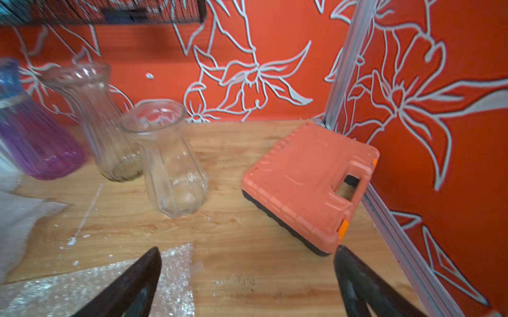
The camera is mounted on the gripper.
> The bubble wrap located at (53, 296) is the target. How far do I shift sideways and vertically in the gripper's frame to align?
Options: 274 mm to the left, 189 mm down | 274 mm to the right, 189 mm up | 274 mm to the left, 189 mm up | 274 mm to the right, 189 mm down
274 mm to the left, 189 mm down
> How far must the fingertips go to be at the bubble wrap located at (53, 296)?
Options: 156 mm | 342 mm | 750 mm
342 mm
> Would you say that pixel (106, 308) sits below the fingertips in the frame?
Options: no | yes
yes
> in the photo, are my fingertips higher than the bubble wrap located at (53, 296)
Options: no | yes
yes
